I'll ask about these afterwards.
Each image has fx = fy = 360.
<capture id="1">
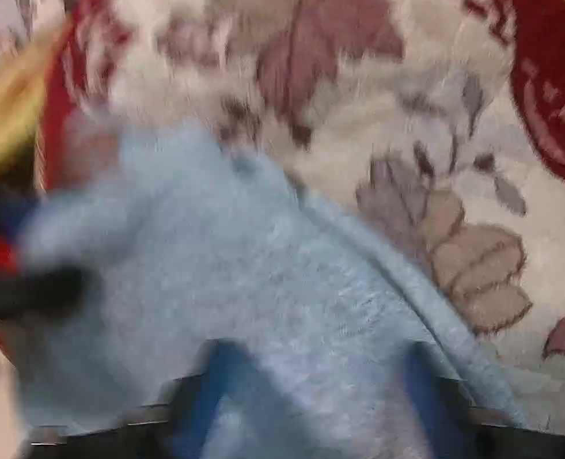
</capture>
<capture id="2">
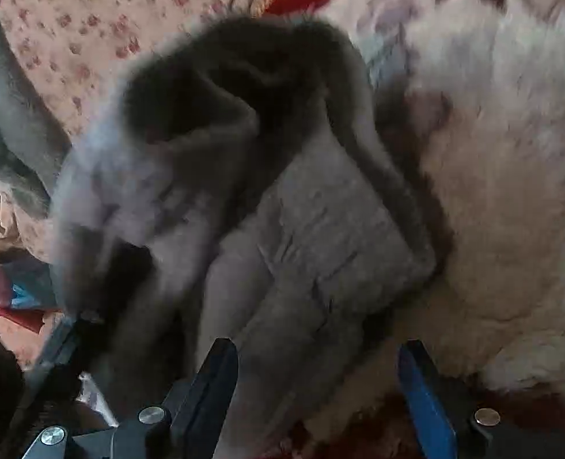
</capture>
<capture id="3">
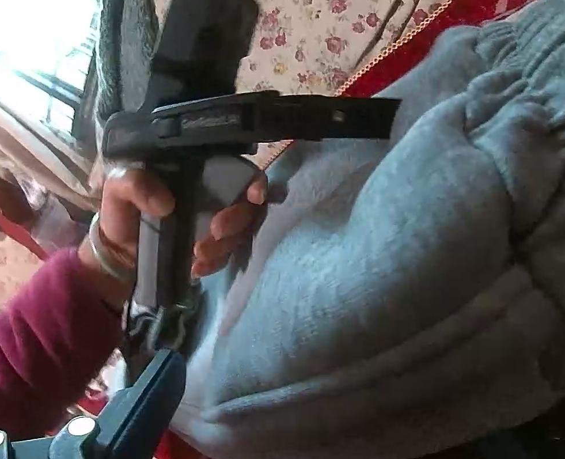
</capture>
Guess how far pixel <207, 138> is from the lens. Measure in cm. 15
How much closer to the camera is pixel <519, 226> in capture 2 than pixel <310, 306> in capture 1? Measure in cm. 3
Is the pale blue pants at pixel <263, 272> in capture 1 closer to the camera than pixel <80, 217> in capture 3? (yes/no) yes
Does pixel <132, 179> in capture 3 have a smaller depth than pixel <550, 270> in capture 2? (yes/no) no
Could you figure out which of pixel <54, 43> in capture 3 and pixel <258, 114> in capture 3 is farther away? pixel <54, 43> in capture 3
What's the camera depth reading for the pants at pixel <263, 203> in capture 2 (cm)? 13
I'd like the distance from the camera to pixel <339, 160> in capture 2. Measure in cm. 12
